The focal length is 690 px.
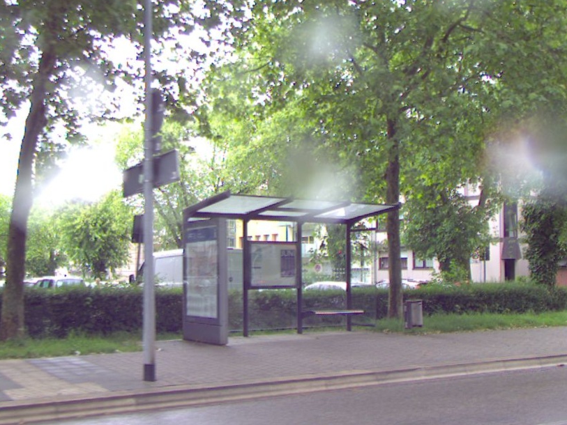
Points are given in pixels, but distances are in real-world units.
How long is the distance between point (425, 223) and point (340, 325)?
14.6m

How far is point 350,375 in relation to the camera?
1020 cm

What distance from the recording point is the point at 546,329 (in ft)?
53.6

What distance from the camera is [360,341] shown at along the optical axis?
13.2 meters

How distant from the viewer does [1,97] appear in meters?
9.46

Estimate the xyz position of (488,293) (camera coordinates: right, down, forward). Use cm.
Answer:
(644, 252, 2293)

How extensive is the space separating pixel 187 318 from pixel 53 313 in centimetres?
295

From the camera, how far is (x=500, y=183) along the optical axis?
97.8 feet

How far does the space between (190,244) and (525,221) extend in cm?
1500

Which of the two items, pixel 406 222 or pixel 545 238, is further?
pixel 406 222

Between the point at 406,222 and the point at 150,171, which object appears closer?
the point at 150,171

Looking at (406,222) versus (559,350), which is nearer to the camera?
(559,350)

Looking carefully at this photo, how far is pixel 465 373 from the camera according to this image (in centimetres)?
1064

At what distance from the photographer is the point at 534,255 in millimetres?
24983

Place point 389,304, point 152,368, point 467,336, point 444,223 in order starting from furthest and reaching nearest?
point 444,223, point 389,304, point 467,336, point 152,368

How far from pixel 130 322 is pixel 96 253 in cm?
4738

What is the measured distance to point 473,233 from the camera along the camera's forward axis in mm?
28894

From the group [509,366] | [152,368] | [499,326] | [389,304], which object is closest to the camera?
[152,368]

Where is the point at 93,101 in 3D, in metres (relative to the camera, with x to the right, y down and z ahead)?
(-4.47, -2.52, 15.90)

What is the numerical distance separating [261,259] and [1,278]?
561 cm

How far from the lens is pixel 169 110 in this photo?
13.6m

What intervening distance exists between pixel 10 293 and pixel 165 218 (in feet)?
120

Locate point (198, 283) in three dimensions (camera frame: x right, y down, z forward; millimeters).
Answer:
(-1686, 1337, 13275)
